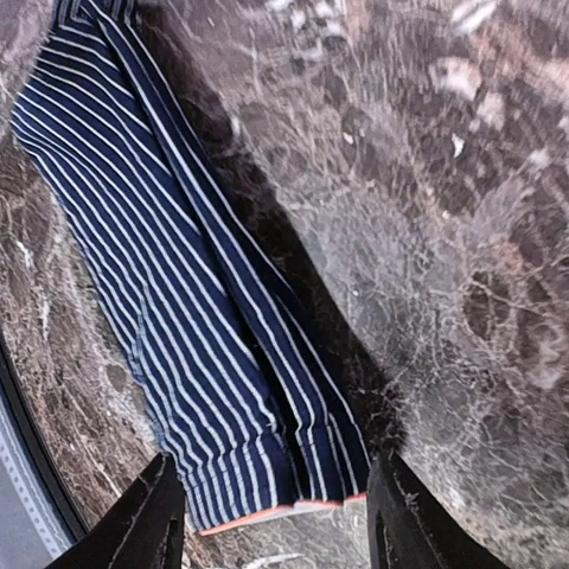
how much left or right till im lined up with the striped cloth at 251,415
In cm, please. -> 0.7 cm left
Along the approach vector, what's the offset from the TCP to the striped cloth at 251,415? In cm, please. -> 3.2 cm
